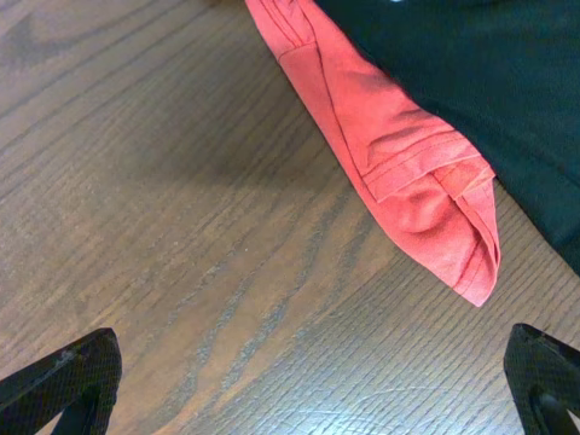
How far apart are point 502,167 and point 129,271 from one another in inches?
8.93

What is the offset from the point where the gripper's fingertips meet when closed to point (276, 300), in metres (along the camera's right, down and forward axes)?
(-0.012, 0.014, 0.137)

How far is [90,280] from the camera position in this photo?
0.812ft

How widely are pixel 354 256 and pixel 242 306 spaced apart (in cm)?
7.2

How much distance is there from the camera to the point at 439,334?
21.7cm

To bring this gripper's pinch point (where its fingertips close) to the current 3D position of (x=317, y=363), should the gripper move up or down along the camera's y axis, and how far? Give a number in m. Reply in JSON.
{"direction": "down", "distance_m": 0.049}

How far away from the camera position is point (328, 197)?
0.774ft

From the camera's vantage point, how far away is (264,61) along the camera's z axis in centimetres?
25.3

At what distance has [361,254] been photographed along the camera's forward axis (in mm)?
229

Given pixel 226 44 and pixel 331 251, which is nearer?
pixel 331 251

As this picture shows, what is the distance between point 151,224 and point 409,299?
16.2cm

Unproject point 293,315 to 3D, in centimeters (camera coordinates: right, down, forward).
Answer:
(0.2, 5.7, 22.9)

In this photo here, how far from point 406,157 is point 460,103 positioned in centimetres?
4.5

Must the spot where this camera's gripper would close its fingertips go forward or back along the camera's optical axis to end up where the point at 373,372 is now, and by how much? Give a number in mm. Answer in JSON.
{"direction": "forward", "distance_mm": 124}

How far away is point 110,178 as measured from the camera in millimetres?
255

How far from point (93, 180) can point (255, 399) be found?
16.9 centimetres

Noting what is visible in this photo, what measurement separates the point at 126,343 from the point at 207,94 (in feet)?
0.53

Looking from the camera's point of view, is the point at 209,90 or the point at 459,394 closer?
the point at 459,394

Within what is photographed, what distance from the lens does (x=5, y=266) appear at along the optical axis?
255 millimetres

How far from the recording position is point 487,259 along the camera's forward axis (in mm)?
210

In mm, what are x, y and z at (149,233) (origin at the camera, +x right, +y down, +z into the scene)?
(-87, 10, 247)

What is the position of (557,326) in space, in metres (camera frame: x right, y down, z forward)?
(0.149, 0.061, 0.210)

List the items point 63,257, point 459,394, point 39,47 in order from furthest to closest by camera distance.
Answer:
1. point 39,47
2. point 63,257
3. point 459,394

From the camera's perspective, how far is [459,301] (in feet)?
0.72

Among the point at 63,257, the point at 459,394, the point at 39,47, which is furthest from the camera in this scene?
the point at 39,47

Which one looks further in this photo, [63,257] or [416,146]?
[63,257]

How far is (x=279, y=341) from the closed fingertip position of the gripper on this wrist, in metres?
0.14
